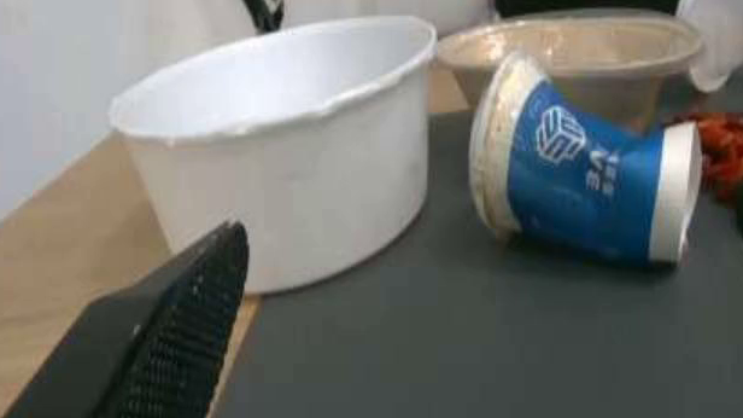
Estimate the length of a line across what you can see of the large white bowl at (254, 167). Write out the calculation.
True size ≈ 18.2 cm
Opposite edges: (149, 196), (428, 120)
Size in pixels = sqrt((428 - 149)^2 + (196 - 120)^2) = 289 px
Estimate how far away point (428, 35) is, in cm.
43.4
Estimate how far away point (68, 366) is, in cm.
8.0
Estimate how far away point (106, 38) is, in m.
0.86
